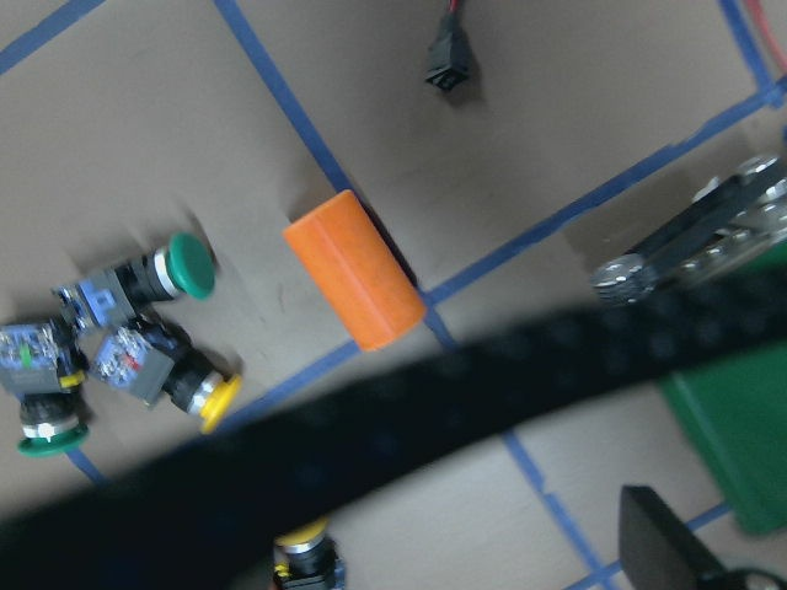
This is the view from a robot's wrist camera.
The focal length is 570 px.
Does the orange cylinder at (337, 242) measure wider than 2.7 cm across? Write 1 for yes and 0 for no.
1

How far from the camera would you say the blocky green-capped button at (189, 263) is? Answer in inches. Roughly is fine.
12 in

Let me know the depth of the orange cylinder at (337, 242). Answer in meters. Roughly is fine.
0.30 m

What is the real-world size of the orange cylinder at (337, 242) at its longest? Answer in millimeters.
84 mm

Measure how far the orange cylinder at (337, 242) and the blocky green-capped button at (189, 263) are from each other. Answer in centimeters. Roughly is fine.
8 cm

